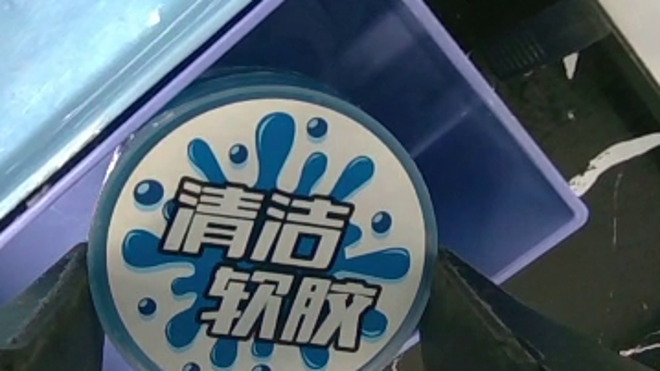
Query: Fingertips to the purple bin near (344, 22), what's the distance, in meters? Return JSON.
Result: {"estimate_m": 0.076}
